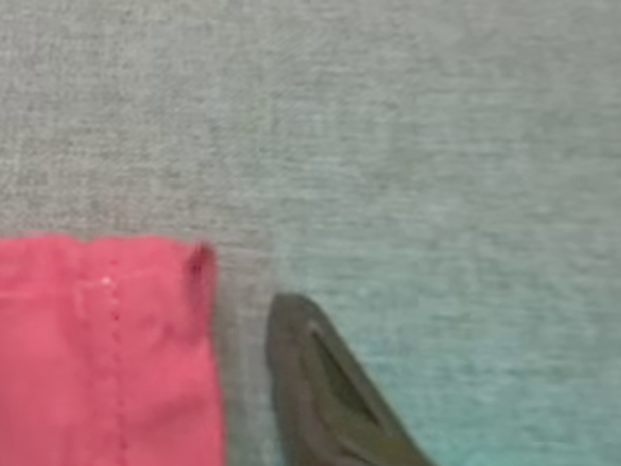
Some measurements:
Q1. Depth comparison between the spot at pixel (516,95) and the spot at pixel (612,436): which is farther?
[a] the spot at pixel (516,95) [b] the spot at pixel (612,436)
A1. [a] the spot at pixel (516,95)

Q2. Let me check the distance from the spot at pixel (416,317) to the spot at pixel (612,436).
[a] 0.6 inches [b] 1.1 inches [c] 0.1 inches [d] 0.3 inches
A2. [b] 1.1 inches

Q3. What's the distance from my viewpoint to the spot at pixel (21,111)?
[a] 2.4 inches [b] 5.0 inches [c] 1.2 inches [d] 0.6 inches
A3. [b] 5.0 inches

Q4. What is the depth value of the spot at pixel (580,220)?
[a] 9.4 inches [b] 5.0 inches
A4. [b] 5.0 inches

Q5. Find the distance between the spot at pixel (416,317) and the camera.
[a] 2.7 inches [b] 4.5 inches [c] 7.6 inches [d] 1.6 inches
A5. [b] 4.5 inches

